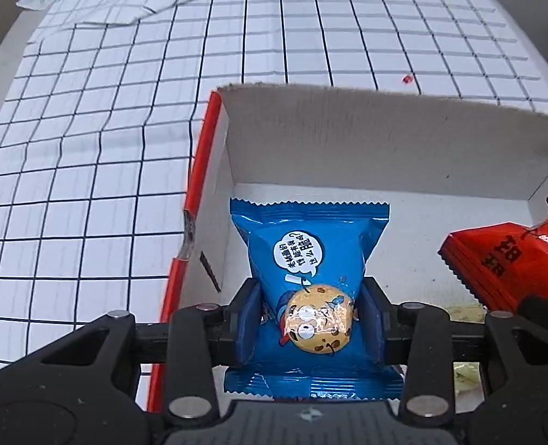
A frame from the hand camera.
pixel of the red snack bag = (x=546, y=257)
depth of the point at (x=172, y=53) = 43.9cm
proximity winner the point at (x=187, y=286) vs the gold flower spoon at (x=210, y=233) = not in this picture
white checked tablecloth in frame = yes
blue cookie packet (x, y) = (x=308, y=247)
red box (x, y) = (x=368, y=117)
